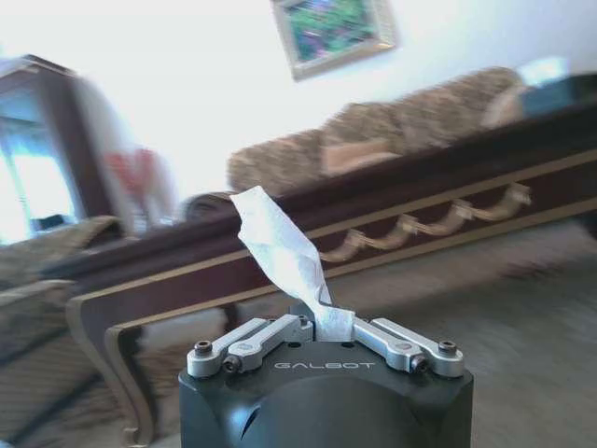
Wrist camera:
(1) distance camera the point at (304, 65)
(Unit: m) Leave out the unit.
Solution: 2.68
(2) Range to the point at (168, 315)? (Unit: m) Leave out the unit.
Solution: 0.83
(3) Give the depth of the point at (287, 44) relative to the camera. (Unit: m) Leave out the unit.
Solution: 2.67
(4) Depth of the point at (38, 119) minus depth of the point at (180, 277)? (Unit: m) Leave out the unit.
Solution: 1.87
(5) Calculate the distance from the point at (180, 277) to the point at (517, 170). (Unit: m) Leave out the unit.
Solution: 0.72
